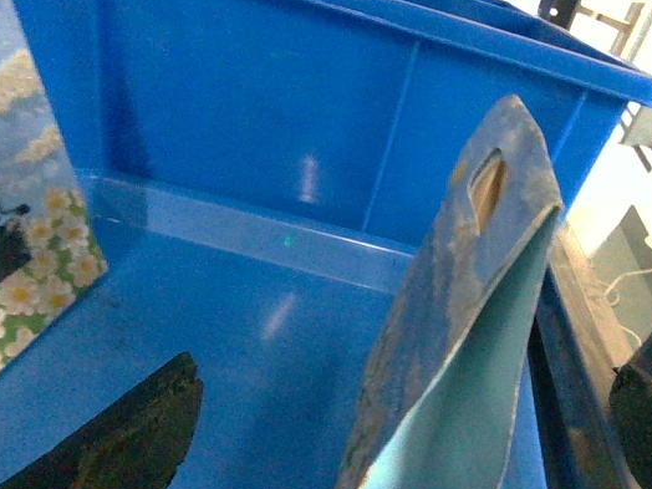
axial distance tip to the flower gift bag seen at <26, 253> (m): 0.134
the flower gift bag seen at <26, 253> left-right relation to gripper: left
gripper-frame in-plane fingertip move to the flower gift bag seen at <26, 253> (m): 0.177 to the left / 0.050 down
